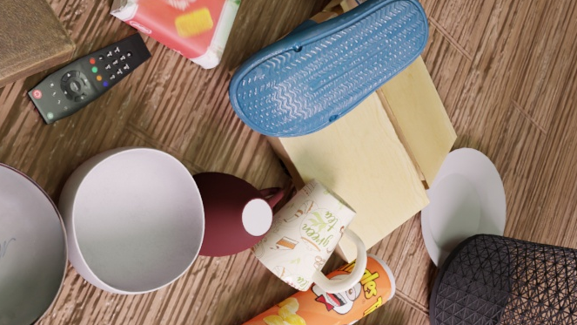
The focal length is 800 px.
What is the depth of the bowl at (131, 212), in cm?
73.1
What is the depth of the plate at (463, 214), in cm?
106.7
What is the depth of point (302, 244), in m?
0.785
